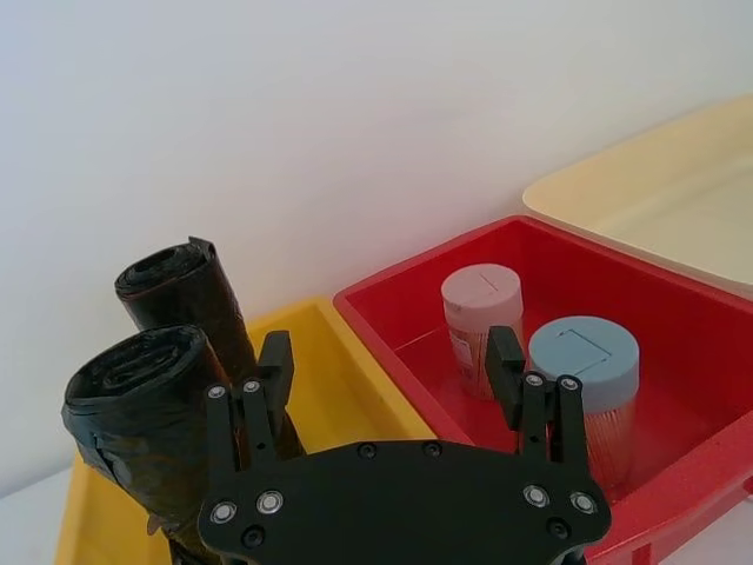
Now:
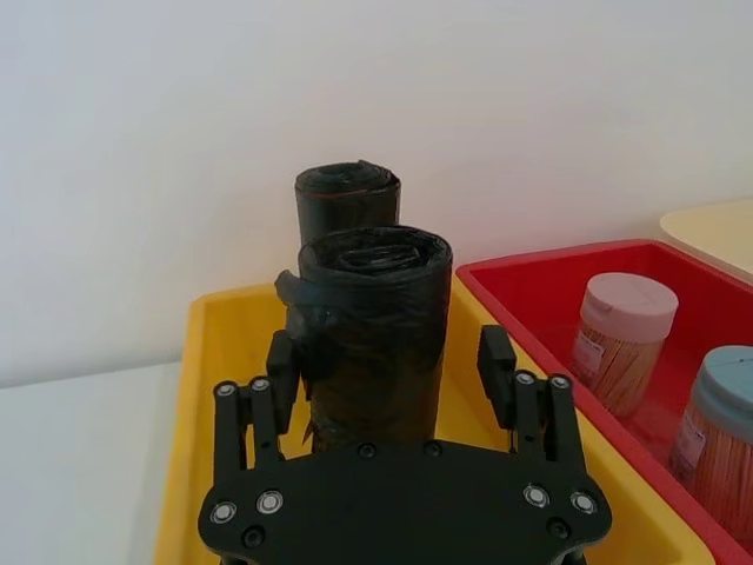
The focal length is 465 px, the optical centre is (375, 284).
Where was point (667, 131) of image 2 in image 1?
[501, 113]
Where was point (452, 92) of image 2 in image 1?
[273, 141]
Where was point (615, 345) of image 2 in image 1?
[476, 338]
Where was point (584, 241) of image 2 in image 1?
[458, 233]
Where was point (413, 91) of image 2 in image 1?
[235, 151]
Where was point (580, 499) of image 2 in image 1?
on the gripper
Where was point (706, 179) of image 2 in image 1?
[556, 144]
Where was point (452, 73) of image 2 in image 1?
[266, 124]
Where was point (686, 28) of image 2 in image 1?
[481, 22]
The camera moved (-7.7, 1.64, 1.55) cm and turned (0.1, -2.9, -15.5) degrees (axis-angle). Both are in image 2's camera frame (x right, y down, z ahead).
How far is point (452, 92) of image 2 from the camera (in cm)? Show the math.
In image 1: (273, 141)
Lens distortion: small
With the camera's turn undone = (273, 141) rotated by (-0.1, 2.9, 15.5) degrees = (338, 124)
Disparity in x = 338 - 452 = -114 px
Pixels from centre = 338 - 375 = -37 px
Depth = (focal length * move right - pixels from centre * move ahead) / disparity = (465 * (-7.7) - (-37) * 1.55) / (-114) = (-3580.5 - (-57.35)) / (-114) = -3523.15 / (-114) = 30.9 cm
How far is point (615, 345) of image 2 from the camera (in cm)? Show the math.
In image 1: (476, 338)
Lens distortion: small
With the camera's turn undone = (476, 338) rotated by (-0.1, 2.9, 15.5) degrees = (482, 368)
Disparity in x = 482 - 615 = -133 px
Pixels from centre = 482 - 375 = 107 px
Depth = (focal length * move right - pixels from centre * move ahead) / disparity = (465 * (-7.7) - 107 * 1.55) / (-133) = (-3580.5 - 165.85) / (-133) = -3746.35 / (-133) = 28.2 cm
